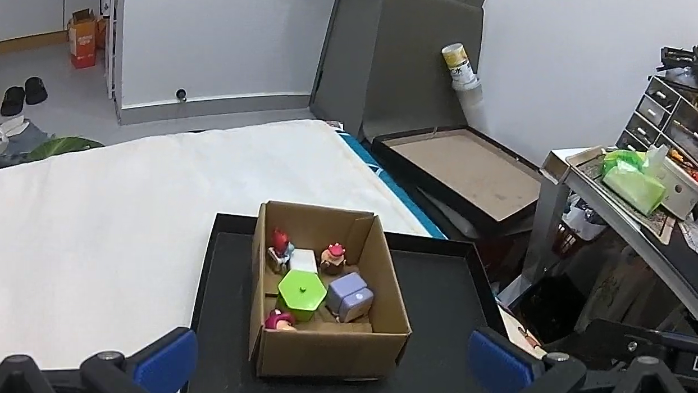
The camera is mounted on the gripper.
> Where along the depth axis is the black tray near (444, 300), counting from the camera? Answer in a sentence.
In this image, the depth of the black tray near (444, 300) is roughly 61.2 centimeters.
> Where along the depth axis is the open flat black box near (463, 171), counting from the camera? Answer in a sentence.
In this image, the depth of the open flat black box near (463, 171) is roughly 97.9 centimeters.
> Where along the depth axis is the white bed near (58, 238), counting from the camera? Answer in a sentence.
In this image, the depth of the white bed near (58, 238) is roughly 52.8 centimeters.
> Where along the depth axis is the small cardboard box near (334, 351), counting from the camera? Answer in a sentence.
In this image, the depth of the small cardboard box near (334, 351) is roughly 41.7 centimeters.
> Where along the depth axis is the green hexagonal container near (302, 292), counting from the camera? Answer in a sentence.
In this image, the depth of the green hexagonal container near (302, 292) is roughly 49.1 centimeters.
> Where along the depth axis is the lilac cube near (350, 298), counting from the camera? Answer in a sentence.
In this image, the depth of the lilac cube near (350, 298) is roughly 51.0 centimeters.
